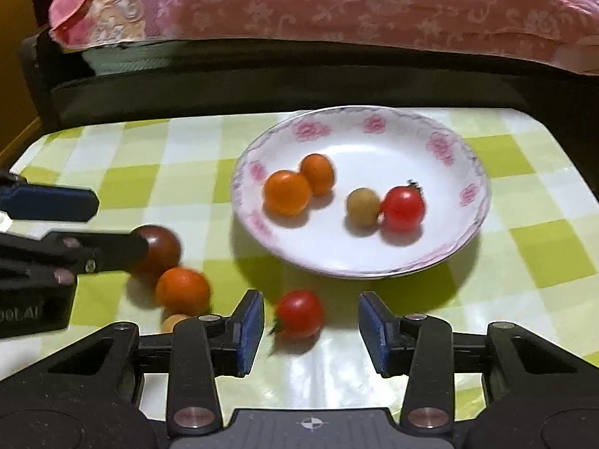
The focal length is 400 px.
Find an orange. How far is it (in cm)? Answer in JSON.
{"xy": [286, 190], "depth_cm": 26.6}
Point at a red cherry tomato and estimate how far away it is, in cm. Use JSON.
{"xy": [402, 206], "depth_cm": 25.5}
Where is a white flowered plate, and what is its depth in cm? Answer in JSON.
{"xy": [379, 148], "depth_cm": 32.9}
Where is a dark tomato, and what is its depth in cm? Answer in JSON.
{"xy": [163, 246], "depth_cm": 23.1}
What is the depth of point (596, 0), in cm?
30.0
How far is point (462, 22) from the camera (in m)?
0.34
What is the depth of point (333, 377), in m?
0.20
